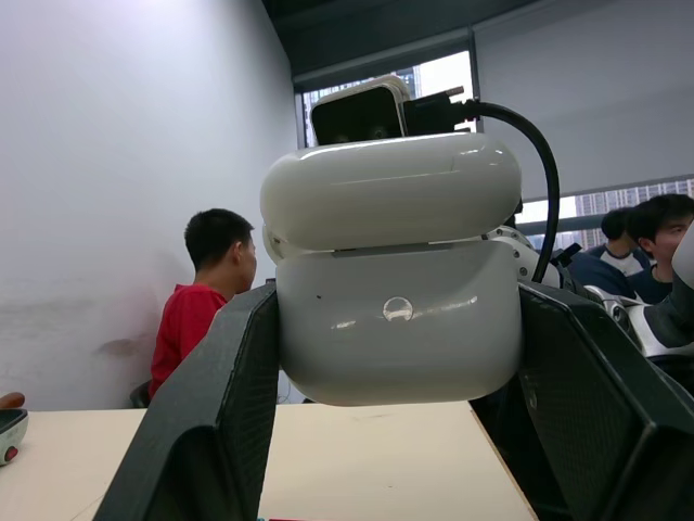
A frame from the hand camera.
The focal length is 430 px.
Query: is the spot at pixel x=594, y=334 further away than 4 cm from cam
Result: Yes
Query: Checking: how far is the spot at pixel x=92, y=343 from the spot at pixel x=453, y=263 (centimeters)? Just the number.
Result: 107.7
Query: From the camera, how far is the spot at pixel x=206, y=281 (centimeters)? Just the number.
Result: 112.9
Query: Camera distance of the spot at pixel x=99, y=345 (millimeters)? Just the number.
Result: 993
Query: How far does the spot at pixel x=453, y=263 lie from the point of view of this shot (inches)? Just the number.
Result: 3.4
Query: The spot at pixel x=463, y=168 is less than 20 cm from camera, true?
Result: Yes
